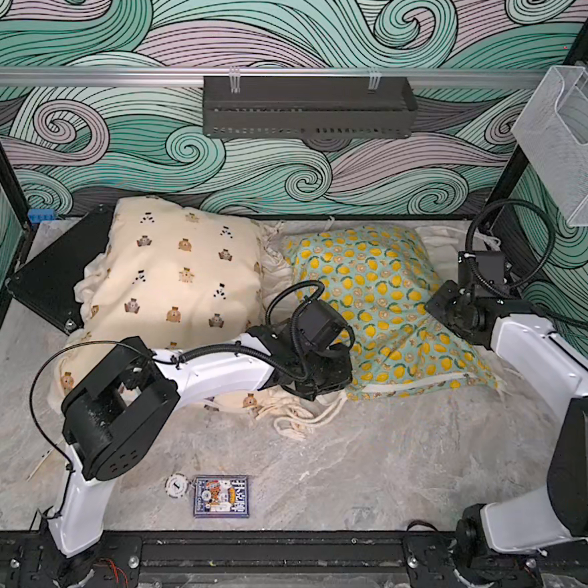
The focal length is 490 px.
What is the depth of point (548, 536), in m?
0.527
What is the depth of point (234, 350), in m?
0.610
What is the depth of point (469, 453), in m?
0.867
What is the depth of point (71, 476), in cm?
55.1
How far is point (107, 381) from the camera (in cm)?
51.3
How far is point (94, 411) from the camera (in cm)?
51.1
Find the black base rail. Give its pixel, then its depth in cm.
(119, 551), 75.2 cm
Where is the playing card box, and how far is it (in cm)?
(213, 496), 80.0 cm
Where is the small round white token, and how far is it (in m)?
(176, 485), 0.825 m
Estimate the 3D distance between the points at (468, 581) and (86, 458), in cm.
60.7
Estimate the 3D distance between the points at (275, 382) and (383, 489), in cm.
33.0
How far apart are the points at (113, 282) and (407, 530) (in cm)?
65.7
